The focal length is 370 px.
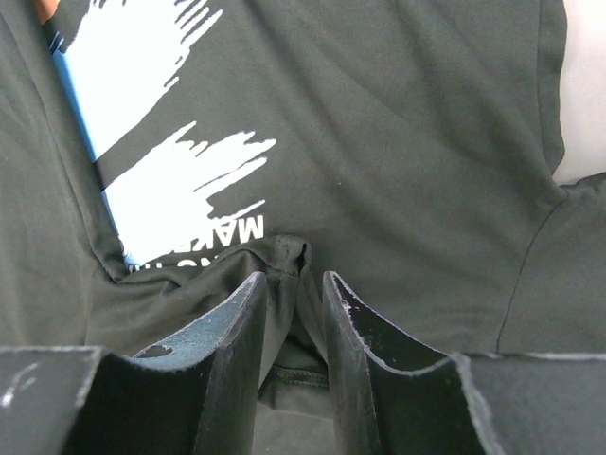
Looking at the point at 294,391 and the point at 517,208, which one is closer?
the point at 517,208

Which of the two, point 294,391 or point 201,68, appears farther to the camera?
point 294,391

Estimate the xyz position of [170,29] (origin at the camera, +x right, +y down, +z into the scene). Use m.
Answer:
(-0.054, -0.083, 0.152)

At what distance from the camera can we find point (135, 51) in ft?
0.515

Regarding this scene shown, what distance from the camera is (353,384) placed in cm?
7.4

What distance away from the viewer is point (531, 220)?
6.23 inches

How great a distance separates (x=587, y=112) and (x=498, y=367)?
16.0 cm

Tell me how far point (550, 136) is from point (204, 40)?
146mm

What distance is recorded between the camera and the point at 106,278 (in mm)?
182

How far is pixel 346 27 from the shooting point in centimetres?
14.4

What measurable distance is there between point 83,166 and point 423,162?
15.5 centimetres

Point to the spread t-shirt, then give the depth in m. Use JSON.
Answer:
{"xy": [407, 142], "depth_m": 0.156}

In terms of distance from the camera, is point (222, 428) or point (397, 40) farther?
point (397, 40)

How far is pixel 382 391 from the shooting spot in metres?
0.050

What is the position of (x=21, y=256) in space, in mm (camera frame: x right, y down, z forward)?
(-149, 14, 194)

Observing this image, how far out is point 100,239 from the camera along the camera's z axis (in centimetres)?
18.3

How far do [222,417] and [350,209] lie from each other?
115 mm

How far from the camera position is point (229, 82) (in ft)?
0.513
